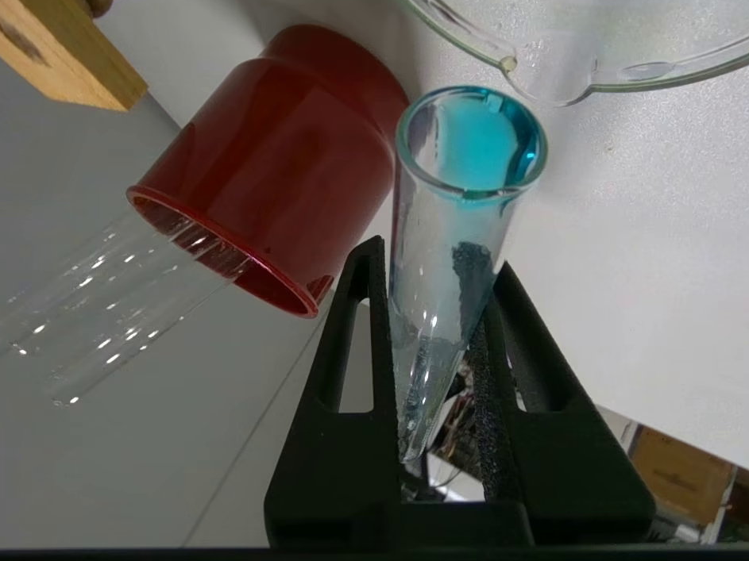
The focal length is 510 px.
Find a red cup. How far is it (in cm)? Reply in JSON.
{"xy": [272, 170], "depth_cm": 16.9}
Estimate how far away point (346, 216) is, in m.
0.187
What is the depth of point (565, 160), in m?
0.191
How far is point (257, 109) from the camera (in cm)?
17.6
